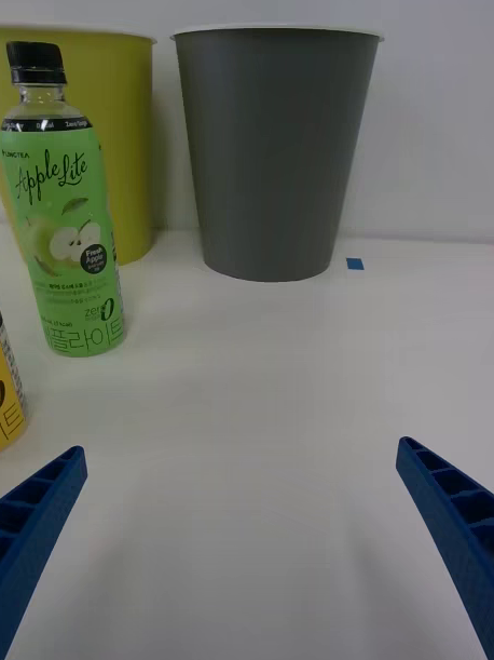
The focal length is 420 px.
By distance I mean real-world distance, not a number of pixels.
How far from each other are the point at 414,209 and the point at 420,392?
373mm

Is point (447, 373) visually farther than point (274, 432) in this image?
Yes

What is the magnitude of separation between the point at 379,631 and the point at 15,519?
0.484 ft

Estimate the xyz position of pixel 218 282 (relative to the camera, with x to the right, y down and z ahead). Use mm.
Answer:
(-31, -52, 466)

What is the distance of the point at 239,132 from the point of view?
389 mm

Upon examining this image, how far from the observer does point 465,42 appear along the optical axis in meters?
0.484

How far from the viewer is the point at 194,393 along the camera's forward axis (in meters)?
0.298

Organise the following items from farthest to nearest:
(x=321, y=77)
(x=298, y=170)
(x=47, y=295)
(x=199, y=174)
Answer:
(x=199, y=174), (x=298, y=170), (x=321, y=77), (x=47, y=295)

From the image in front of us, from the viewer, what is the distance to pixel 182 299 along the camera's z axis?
0.427 metres

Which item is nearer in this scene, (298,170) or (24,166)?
(24,166)

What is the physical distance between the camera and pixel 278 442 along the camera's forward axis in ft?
0.851

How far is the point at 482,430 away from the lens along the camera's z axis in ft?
0.897

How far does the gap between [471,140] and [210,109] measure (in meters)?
0.356

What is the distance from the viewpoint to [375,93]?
515 millimetres

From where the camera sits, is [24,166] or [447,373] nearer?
[24,166]

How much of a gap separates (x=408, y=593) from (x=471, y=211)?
0.549m

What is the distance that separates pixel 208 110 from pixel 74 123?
0.168 m

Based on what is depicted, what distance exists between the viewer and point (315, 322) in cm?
39.3

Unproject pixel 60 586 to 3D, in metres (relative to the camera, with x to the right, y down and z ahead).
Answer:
(-0.081, 0.111, 0.181)

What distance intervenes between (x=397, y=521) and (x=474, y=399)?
5.15 inches

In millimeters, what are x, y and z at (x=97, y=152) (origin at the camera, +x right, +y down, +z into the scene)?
(-99, -117, 277)

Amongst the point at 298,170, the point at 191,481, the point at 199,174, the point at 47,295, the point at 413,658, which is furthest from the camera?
the point at 199,174

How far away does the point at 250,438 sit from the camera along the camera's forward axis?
262 millimetres
